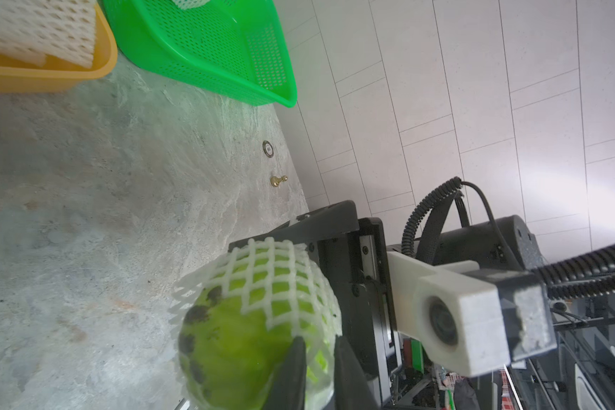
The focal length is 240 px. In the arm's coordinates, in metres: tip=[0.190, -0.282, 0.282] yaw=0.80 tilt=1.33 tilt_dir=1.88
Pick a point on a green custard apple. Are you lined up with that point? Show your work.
Green custard apple: pixel (230, 345)
Where the gripper would land, going straight down: (38, 355)
Offset right in the picture ≈ -0.021 m, ignoring height (the point only appears right of the landing spot because of the viewpoint)
Offset up in the picture ≈ -0.001 m
Picture right, in the arm's axes = (cos(yaw), sin(yaw)) = (cos(0.80), sin(0.80)) = (0.697, 0.717)
Picture up, in the arm's axes = (-sin(yaw), cos(yaw)) = (-0.717, 0.697)
Move = offset right × picture right + offset up × picture up = -0.021 × (0.697, 0.717) + (-0.001) × (-0.717, 0.697) = (-0.014, -0.016) m
Goal = tip + move = (0.190, -0.282) + (-0.014, -0.016) = (0.176, -0.298) m
Distance to move = √((-0.014)² + (-0.016)²) = 0.021 m
Lined up (within 0.02 m)? 0.021 ≥ 0.02, so no
